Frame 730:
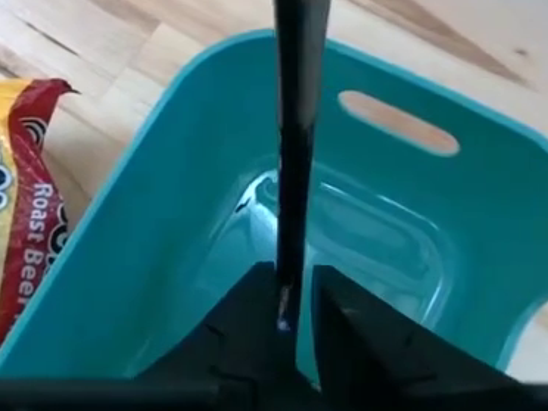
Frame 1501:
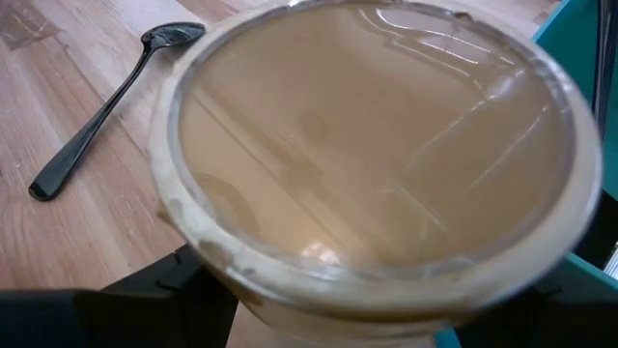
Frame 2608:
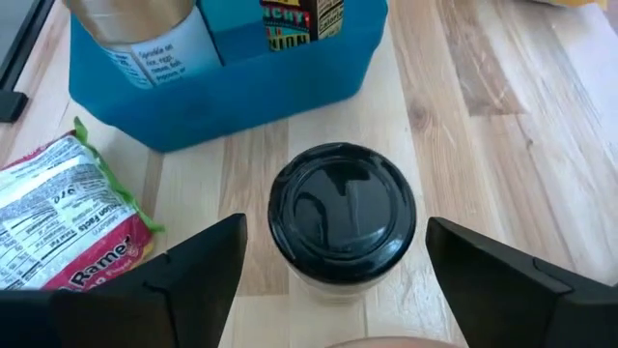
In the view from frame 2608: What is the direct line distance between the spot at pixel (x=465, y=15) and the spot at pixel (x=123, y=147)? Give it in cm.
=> 30.0 centimeters
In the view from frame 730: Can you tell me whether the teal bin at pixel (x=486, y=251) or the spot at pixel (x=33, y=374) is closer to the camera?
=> the spot at pixel (x=33, y=374)
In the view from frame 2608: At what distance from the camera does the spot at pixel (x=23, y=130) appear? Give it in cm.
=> 24.4 centimeters
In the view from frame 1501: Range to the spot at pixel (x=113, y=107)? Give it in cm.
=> 20.1 centimeters
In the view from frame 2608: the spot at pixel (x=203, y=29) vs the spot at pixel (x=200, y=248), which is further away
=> the spot at pixel (x=203, y=29)
